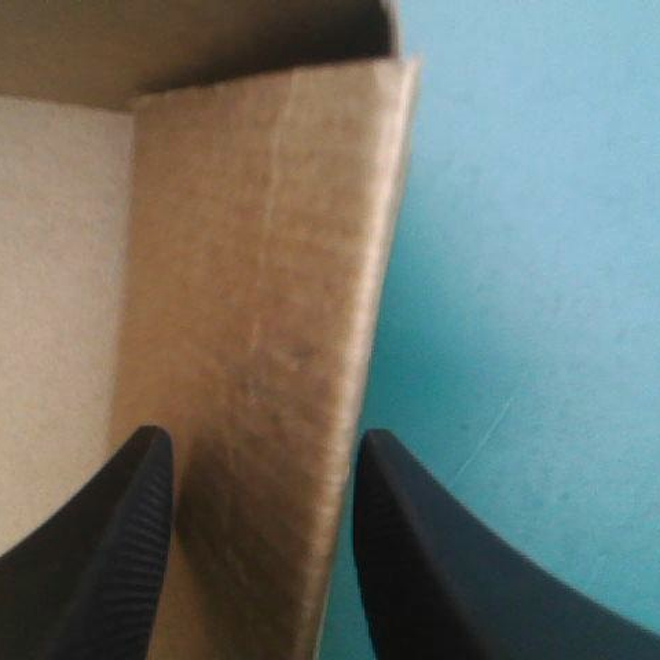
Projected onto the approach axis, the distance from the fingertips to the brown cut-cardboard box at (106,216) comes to 4 inches.
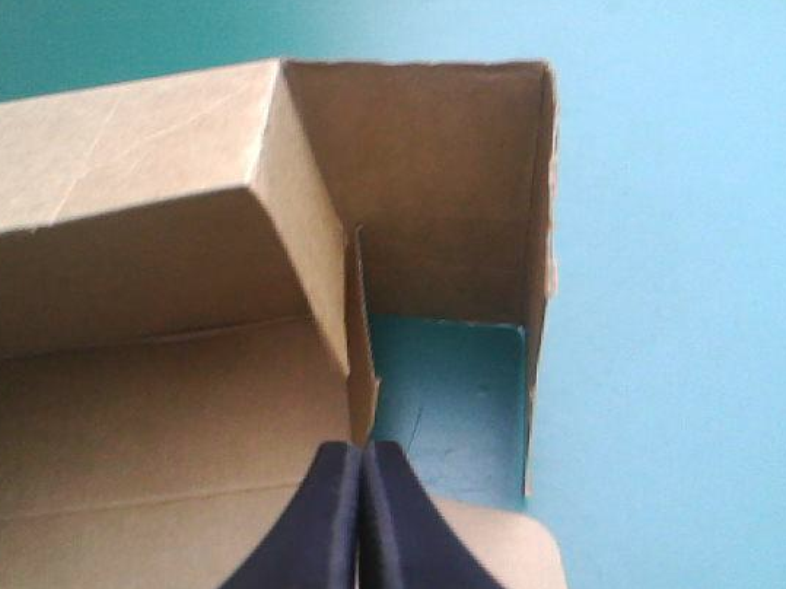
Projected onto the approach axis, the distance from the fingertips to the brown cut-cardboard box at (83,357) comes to 11 inches.
